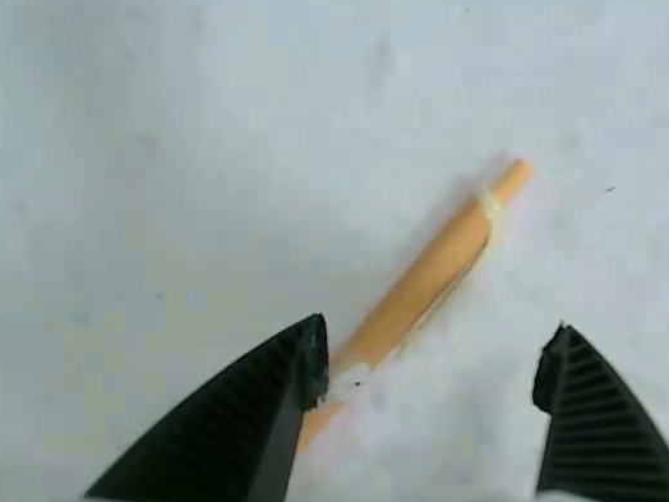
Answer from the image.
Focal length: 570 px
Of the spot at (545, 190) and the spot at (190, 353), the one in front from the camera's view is the spot at (545, 190).
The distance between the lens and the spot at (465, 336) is 16.8 cm.
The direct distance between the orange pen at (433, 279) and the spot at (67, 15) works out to 14.5 cm.
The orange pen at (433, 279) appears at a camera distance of 16.5 cm.
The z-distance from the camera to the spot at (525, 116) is 15.9 cm.
